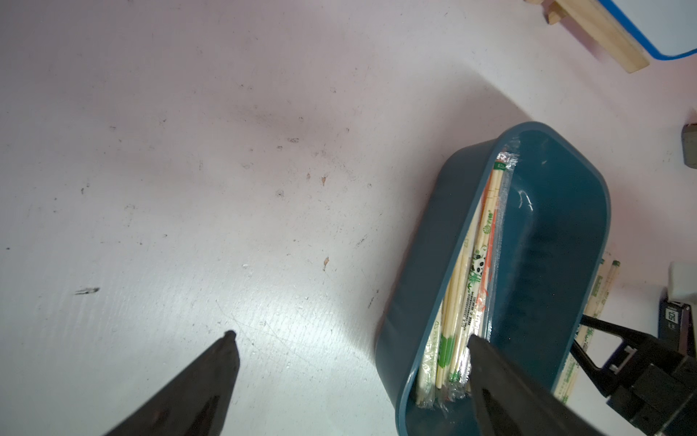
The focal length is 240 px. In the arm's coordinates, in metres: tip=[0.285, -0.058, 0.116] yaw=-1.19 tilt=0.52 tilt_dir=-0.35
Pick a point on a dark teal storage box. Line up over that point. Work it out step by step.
Dark teal storage box: pixel (557, 208)
Spot straight below the gripper: (302, 271)
Gap right in the picture ≈ 0.256 m
Gap up in the picture ≈ 0.043 m
Picture right, in the arm's axes = (cos(yaw), sin(yaw)) = (cos(-1.19), sin(-1.19)) = (0.372, -0.928)
Picture up, in the arm's axes = (-sin(yaw), cos(yaw)) = (0.928, 0.372)
Move = gap right × picture right + gap up × picture up = 0.256 × (0.372, -0.928) + 0.043 × (0.928, 0.372) = (0.135, -0.222) m
Target = tip + move = (0.285, -0.058) + (0.135, -0.222) = (0.420, -0.280) m
Distance to move = √(0.135² + (-0.222)²) = 0.260 m
Lined up before moving (within 0.02 m)? 0.260 ≥ 0.02, so no
